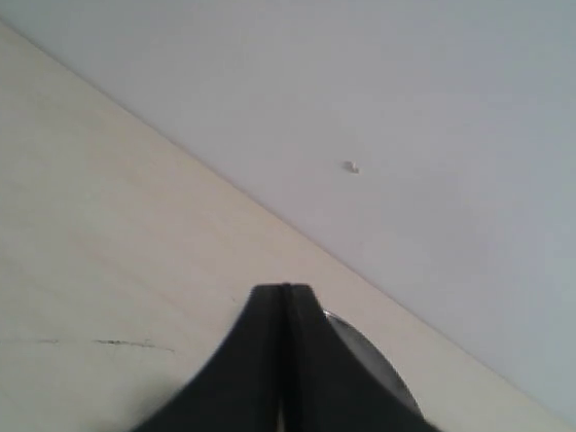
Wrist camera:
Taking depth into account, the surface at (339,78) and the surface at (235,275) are 262 millimeters apart.
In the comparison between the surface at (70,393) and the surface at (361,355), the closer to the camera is the surface at (70,393).
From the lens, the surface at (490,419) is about 656 millimeters away.
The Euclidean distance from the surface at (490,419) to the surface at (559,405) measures 240 millimeters.
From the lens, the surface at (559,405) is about 820 millimeters away.
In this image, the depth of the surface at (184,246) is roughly 506 millimeters.
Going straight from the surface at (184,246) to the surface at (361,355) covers 220 millimeters.
